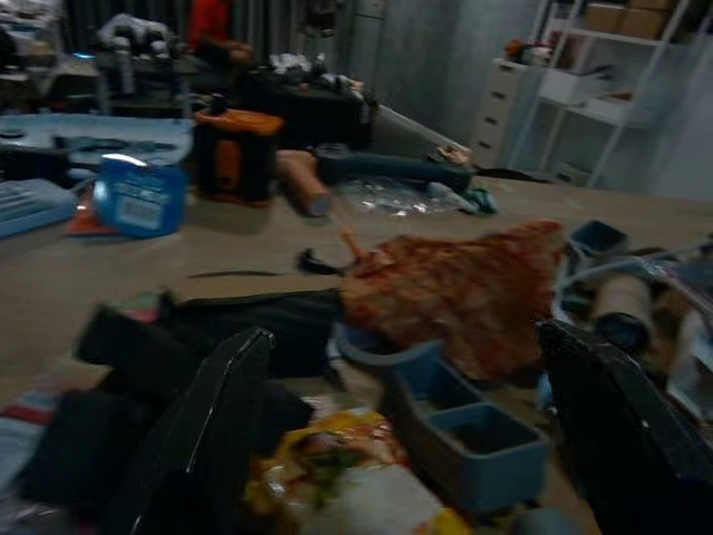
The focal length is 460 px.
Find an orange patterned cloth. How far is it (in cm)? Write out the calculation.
Position in the image: (476, 294)
Edge pixels: (347, 319), (551, 295)
Size in pixels = sqrt((551 - 347)**2 + (319 - 295)**2) = 205 px
Physical size ~ 12.9 cm
Depth = focal length * physical size / size in pixels = 460 * 12.9 / 205 = 28.9 cm
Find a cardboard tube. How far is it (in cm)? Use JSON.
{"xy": [295, 164], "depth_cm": 52.3}
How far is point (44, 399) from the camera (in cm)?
22.0
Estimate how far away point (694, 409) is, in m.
0.295
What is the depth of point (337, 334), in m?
0.286
